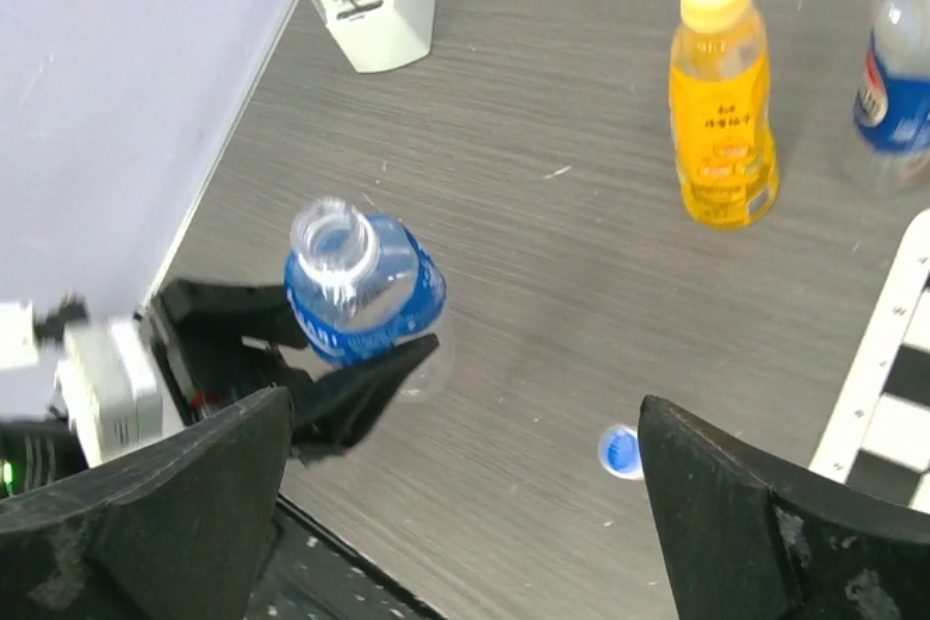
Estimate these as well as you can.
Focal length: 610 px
Prompt: The gripper needs to line up with the bottle at (727,160); what side-to-side move does that take? Answer in centimetres. Roughly is fine. Answer in JSON. Use signs: + is right.
Response: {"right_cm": 15}

Prompt: Approach-axis distance from fingertips to the blue label at (908,111), please. Answer in centimetres. Roughly is fine. Answer in JSON.
Response: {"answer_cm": 22}

Prompt: How far across, left or right, is the blue label at (908,111) from the jaws? Answer in centimetres. Roughly is fine. Answer in JSON. Positive means right.
Response: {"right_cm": 24}

Prompt: Tell me whether the jaws would still fall short of the bottle at (727,160) once pushed 30 cm along their axis. Answer in JSON.
Response: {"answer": false}

